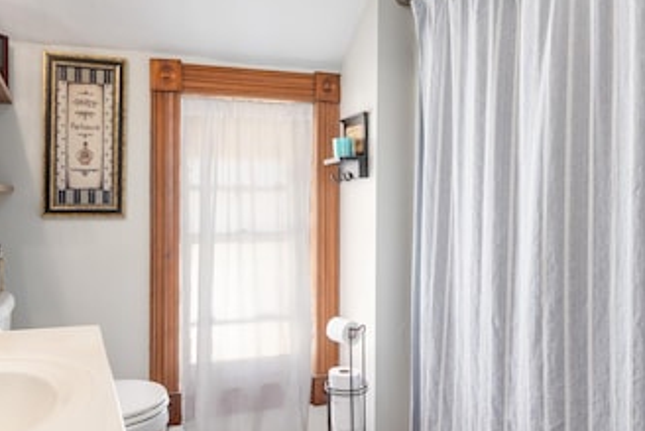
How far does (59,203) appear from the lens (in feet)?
7.01

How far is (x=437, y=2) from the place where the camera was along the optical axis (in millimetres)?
2000

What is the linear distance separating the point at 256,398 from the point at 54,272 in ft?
3.48

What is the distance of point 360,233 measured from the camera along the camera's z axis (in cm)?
238

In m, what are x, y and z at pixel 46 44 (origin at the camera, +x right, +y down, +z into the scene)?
(-1.15, -0.71, 2.10)

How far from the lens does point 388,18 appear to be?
2.20 meters

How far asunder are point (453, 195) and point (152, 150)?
1273 mm

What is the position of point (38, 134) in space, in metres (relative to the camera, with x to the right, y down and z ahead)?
(-1.19, -0.34, 2.10)

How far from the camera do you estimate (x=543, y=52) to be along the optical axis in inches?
61.0

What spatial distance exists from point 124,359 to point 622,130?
2.01 m

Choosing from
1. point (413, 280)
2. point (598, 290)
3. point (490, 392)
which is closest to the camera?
point (598, 290)

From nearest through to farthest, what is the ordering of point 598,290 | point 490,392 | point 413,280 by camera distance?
1. point 598,290
2. point 490,392
3. point 413,280

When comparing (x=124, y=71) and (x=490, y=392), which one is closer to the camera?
(x=490, y=392)

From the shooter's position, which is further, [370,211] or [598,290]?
[370,211]

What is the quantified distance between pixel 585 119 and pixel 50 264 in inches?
79.1

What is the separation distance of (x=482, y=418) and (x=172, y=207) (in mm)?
1468

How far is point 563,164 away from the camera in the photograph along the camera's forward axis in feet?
4.95

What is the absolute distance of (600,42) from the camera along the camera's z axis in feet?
4.58

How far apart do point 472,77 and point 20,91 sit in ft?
5.75

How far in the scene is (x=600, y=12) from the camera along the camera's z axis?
1398mm

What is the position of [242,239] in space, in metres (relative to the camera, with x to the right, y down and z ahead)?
(-0.38, 0.11, 2.41)

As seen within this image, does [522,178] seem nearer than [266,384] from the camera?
Yes

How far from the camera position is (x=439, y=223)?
201cm
